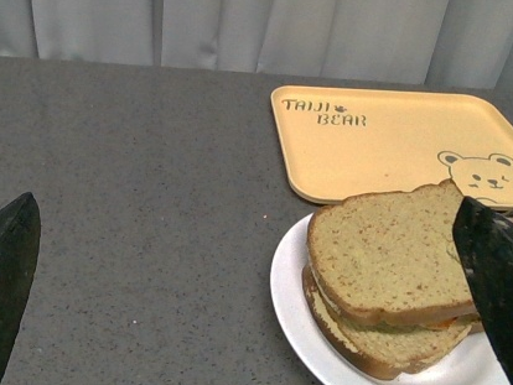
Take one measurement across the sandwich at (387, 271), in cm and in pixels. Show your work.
Physical size ≈ 13.3 cm
Endpoints: (375, 195), (404, 371)
Size in pixels = √((404 - 375)² + (371 - 195)²) = 178 px
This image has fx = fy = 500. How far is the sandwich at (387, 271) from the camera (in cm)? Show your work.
Depth = focal length × physical size / size in pixels = 500 × 13.3 / 178 = 37.4 cm
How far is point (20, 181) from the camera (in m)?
0.517
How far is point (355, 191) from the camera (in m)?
0.529
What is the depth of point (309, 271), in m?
0.392
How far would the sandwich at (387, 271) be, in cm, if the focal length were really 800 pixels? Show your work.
Depth = focal length × physical size / size in pixels = 800 × 13.3 / 178 = 59.8 cm
